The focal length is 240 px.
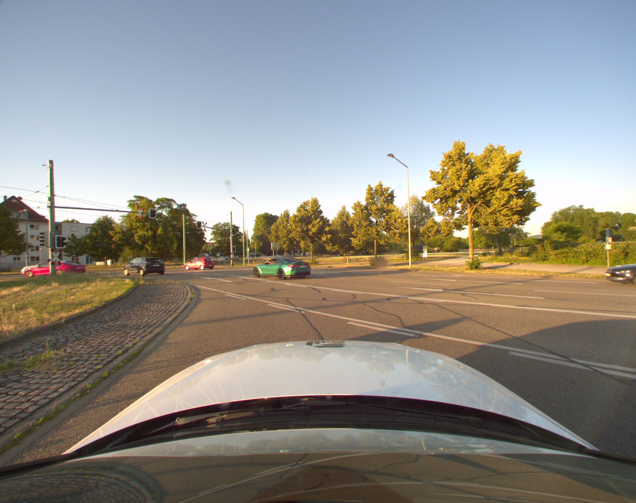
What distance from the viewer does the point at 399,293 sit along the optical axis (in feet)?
29.8

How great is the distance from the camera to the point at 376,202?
26.3 metres

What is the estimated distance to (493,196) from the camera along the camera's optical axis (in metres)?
18.7

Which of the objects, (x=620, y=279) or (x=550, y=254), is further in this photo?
(x=550, y=254)

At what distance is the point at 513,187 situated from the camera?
15589mm

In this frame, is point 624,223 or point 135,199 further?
point 624,223

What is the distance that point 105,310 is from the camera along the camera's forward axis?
6399mm

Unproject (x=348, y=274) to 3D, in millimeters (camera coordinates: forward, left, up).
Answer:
(17660, -1931, -1795)

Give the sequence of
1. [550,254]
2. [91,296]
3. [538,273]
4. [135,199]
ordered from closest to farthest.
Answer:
[91,296] < [538,273] < [550,254] < [135,199]

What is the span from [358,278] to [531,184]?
50.3ft

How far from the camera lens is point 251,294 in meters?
9.17

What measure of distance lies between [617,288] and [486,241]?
137ft

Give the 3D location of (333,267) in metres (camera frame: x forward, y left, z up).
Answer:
(26.86, -1.28, -1.97)

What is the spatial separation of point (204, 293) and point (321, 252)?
69.2 meters

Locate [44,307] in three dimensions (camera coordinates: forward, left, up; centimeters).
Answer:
(635, 743, -150)

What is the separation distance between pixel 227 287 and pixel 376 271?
13.5 m

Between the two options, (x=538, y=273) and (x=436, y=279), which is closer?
(x=436, y=279)

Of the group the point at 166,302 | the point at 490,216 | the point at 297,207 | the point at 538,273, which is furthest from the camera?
the point at 297,207

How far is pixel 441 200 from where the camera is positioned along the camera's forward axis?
21.2 meters

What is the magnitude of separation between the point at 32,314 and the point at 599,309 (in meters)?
14.2

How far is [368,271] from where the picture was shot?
69.7 feet

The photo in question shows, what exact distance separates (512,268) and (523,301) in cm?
1427

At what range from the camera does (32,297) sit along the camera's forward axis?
8.25m
